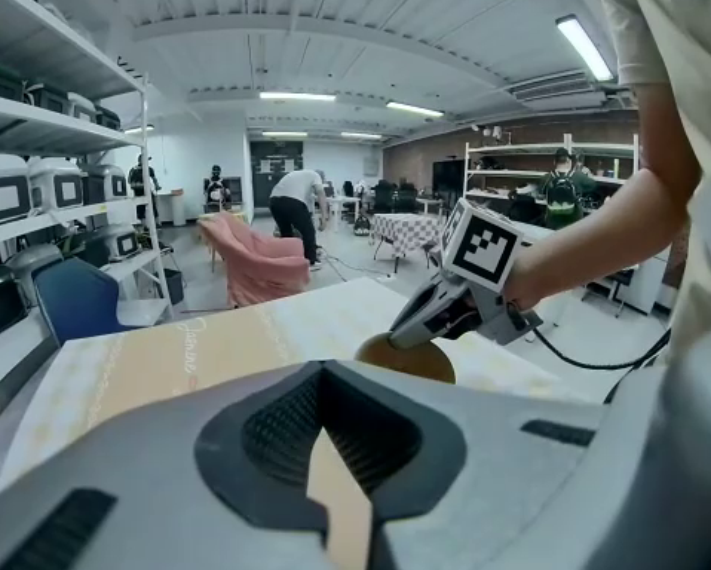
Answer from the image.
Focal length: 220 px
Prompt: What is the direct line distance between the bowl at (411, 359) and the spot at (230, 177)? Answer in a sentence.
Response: The direct distance between the bowl at (411, 359) and the spot at (230, 177) works out to 5.366 metres.

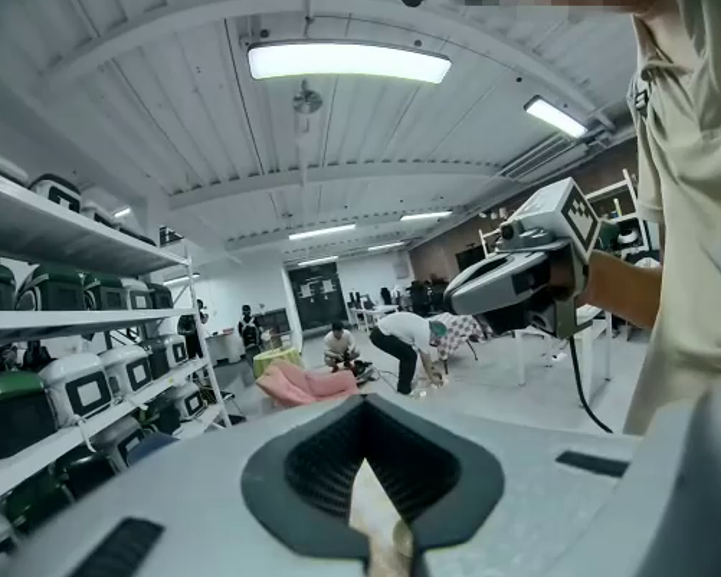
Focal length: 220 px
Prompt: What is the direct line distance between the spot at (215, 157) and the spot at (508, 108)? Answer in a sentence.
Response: The direct distance between the spot at (215, 157) and the spot at (508, 108) works out to 3.261 metres.

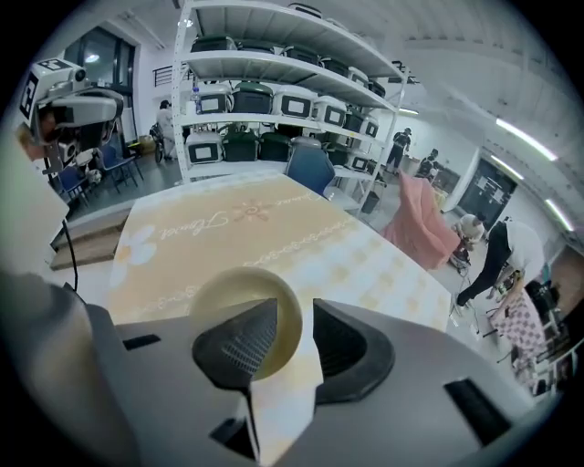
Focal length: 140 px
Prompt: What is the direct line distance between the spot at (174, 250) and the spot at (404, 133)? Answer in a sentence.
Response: The direct distance between the spot at (174, 250) and the spot at (404, 133) works out to 5.896 metres.

